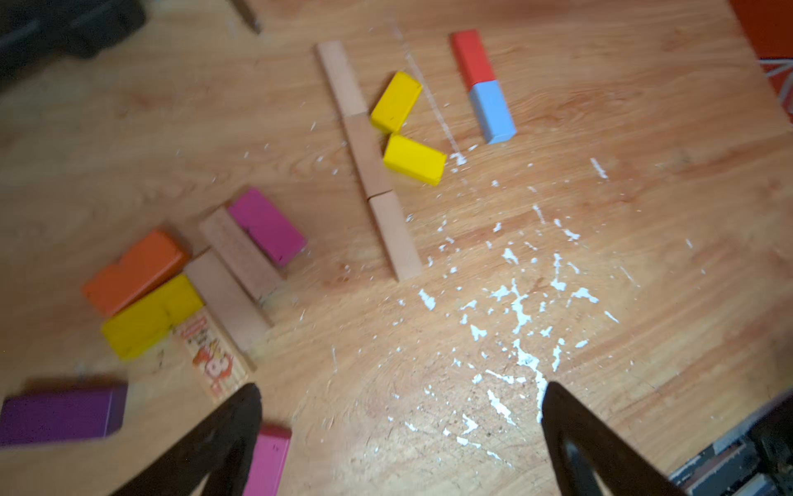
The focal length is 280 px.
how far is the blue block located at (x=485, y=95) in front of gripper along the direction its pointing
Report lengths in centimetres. 26.6 centimetres.
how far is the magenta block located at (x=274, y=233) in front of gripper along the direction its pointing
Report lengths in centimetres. 14.3 centimetres.
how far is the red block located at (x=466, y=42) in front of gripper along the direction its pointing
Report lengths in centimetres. 30.5 centimetres.
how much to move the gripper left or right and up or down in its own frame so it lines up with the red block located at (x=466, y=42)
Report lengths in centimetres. 7.3 centimetres right, 13.1 centimetres up.
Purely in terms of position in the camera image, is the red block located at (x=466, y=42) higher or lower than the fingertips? Higher.
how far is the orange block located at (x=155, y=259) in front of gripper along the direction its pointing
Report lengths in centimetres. 11.7 centimetres.
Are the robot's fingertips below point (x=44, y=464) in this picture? No.
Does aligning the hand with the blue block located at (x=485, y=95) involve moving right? Yes.
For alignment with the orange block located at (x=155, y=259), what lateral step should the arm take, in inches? 7.2 inches left.
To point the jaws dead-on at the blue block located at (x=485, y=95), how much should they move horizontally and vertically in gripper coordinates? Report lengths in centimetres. 9.0 centimetres right, 8.2 centimetres up.
